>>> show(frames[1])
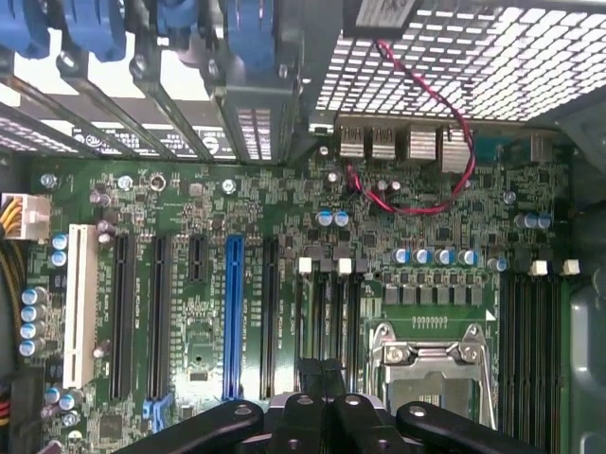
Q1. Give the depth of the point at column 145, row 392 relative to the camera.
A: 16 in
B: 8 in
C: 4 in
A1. B

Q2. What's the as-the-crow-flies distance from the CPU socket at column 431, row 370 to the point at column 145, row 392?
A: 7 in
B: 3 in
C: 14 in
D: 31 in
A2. A

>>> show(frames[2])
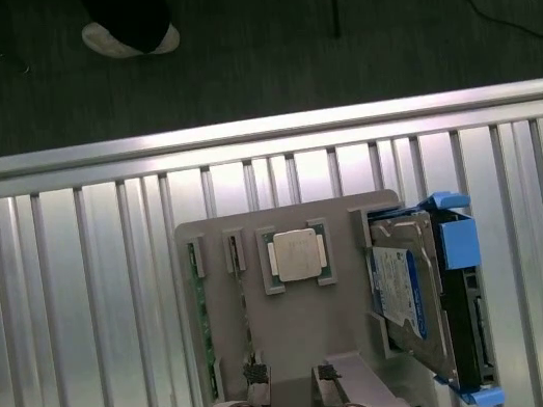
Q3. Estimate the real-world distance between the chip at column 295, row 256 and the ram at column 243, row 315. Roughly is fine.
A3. 3 in

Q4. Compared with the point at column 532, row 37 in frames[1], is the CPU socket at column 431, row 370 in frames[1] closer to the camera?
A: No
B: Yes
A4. A

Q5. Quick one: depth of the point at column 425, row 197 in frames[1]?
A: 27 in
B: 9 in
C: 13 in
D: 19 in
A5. B

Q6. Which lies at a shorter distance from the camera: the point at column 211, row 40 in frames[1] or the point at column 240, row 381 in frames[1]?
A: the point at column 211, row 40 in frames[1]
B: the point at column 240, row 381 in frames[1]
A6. A

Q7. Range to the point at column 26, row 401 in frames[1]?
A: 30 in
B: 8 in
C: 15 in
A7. B

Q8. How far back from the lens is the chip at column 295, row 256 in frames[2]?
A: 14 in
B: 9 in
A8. A

